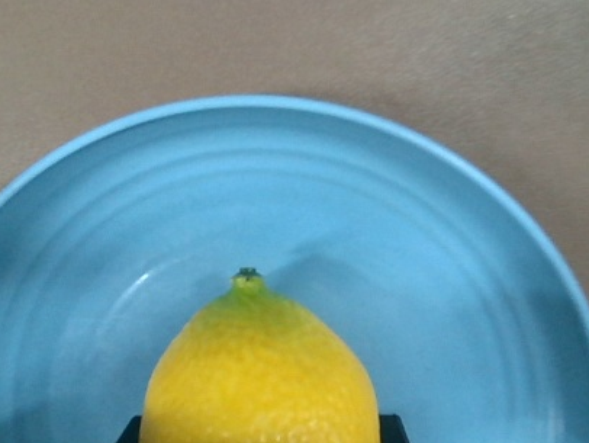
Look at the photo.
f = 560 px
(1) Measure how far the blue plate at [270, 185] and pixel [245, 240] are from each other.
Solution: The direct distance between the blue plate at [270, 185] and pixel [245, 240] works out to 1.8 centimeters.
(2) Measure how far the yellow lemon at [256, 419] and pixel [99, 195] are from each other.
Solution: The direct distance between the yellow lemon at [256, 419] and pixel [99, 195] works out to 7.9 centimeters.
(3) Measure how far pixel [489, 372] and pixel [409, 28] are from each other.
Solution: The direct distance between pixel [489, 372] and pixel [409, 28] works out to 10.1 centimeters.
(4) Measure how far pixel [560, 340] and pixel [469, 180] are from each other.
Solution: The direct distance between pixel [560, 340] and pixel [469, 180] works out to 5.2 centimeters.
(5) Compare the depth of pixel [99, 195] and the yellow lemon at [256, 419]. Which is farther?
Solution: Out of pixel [99, 195] and the yellow lemon at [256, 419], the one further from the camera is pixel [99, 195].
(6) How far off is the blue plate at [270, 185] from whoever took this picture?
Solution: The scene depth at the blue plate at [270, 185] is 15.7 centimeters.
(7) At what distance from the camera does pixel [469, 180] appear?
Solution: The distance from the camera to pixel [469, 180] is 15.3 centimeters.
